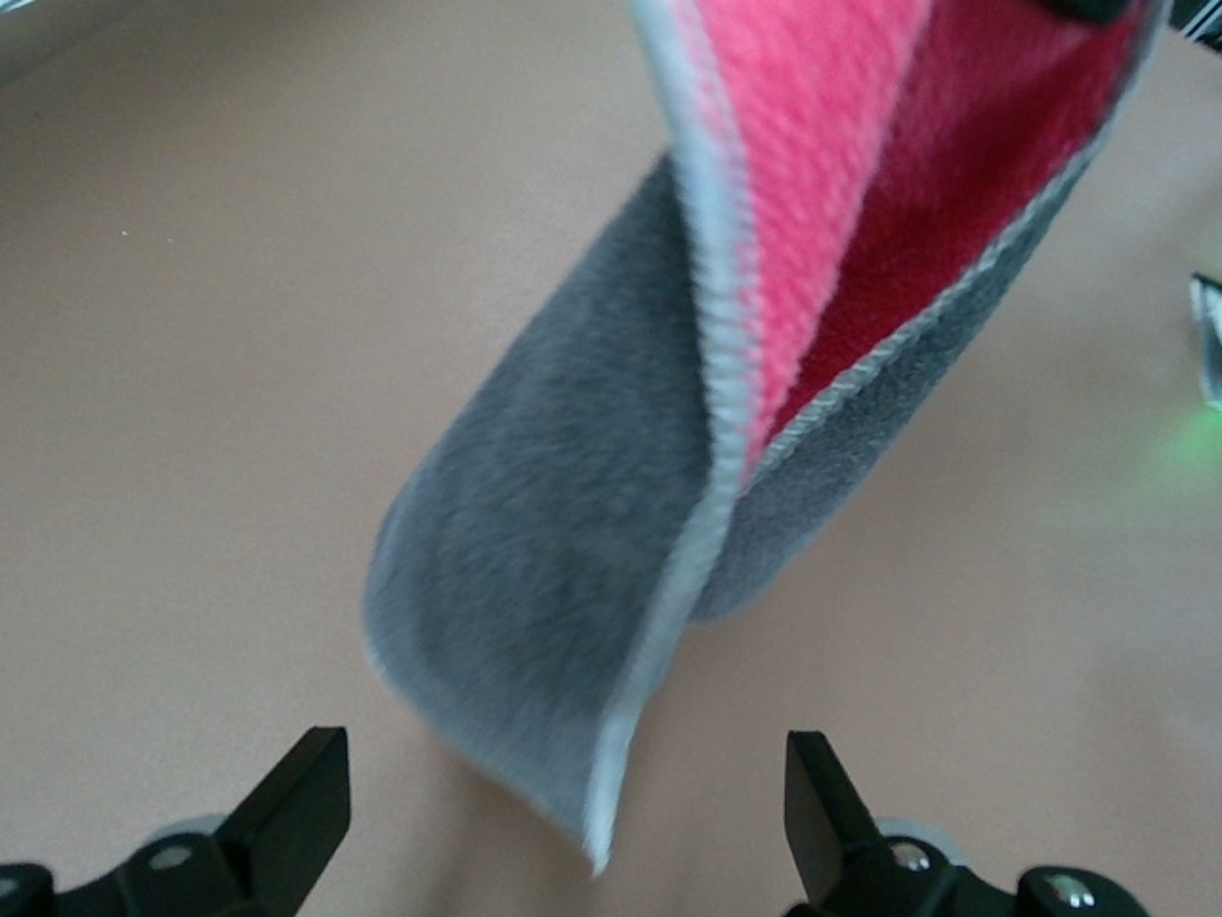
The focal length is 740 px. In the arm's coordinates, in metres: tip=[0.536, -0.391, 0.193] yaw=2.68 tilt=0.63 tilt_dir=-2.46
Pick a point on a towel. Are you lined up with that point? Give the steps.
Towel: at (875, 157)
Where the gripper would land if lowered straight down: (538, 765)
Offset right in the image: about 0.040 m
Offset up in the image: about 0.099 m
Image right, in the arm's axes = (cos(yaw), sin(yaw)) = (cos(2.68), sin(2.68)) = (-0.895, 0.445)
Image up, in the arm's axes = (-sin(yaw), cos(yaw)) = (-0.445, -0.895)
Move = offset right * image right + offset up * image up = 0.040 * (-0.895, 0.445) + 0.099 * (-0.445, -0.895) = (-0.080, -0.071) m
Goal = tip + move = (0.536, -0.391) + (-0.080, -0.071) = (0.456, -0.462) m
Length of the move = sqrt((-0.080)^2 + (-0.071)^2) = 0.107 m
Lined up (within 0.02 m)? 0.107 >= 0.02, so no
